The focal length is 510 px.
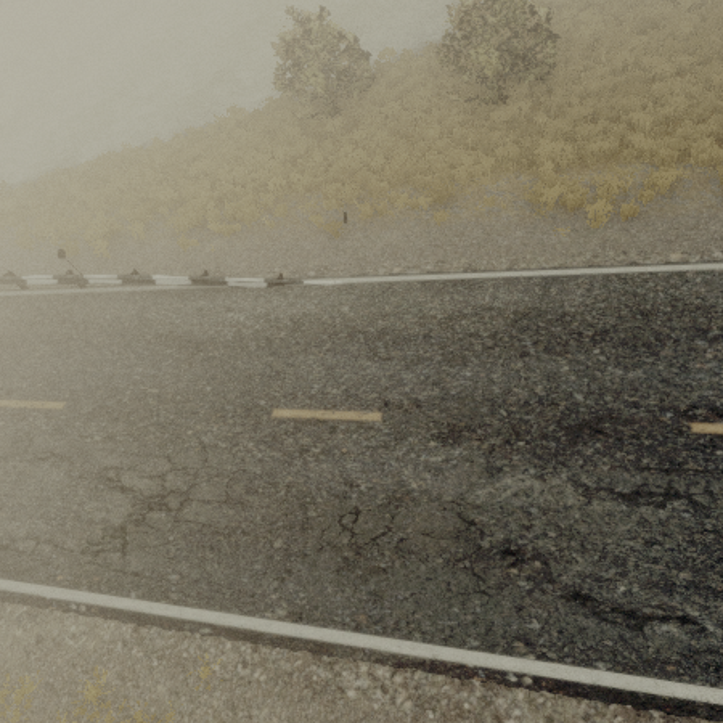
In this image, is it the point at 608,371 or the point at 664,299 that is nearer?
the point at 608,371

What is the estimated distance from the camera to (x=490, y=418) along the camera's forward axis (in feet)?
30.1

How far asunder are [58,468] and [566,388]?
403 inches

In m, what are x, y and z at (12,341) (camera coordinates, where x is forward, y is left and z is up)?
(13.66, 9.13, 0.56)

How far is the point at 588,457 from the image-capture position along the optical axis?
8386 mm

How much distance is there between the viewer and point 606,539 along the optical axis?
770 cm

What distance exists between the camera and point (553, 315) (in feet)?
33.2

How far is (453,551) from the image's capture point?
8.15 meters

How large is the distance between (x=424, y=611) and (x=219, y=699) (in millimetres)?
3379

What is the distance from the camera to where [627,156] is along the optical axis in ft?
41.1

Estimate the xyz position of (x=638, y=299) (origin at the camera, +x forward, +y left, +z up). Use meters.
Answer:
(9.87, -5.42, 1.23)

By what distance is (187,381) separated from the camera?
1138 cm

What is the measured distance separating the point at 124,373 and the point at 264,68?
1568 centimetres

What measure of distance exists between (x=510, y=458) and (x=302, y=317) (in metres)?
5.56

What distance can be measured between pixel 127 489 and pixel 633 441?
9238mm

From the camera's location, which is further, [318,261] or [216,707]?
[318,261]

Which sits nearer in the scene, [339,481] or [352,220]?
[339,481]

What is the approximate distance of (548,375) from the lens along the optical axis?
30.7ft

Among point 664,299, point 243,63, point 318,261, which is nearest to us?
point 664,299

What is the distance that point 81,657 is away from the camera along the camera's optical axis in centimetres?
891

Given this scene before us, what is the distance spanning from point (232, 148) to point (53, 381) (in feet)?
30.3

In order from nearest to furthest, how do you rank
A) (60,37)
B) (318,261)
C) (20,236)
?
(318,261) < (20,236) < (60,37)

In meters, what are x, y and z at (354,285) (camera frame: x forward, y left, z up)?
(11.98, 0.16, 1.81)
